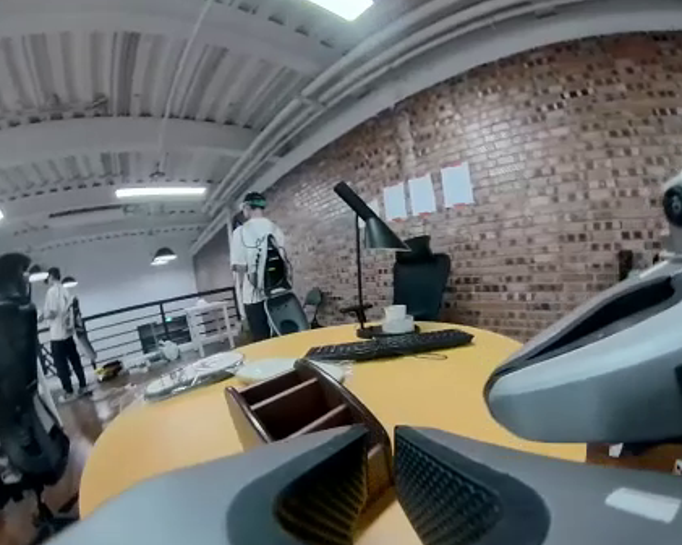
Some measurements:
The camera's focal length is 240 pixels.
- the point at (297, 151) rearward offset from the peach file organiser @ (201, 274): no peach file organiser in view
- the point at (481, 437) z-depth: 0.24 m
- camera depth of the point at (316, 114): 2.41 m
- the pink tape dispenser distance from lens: not visible
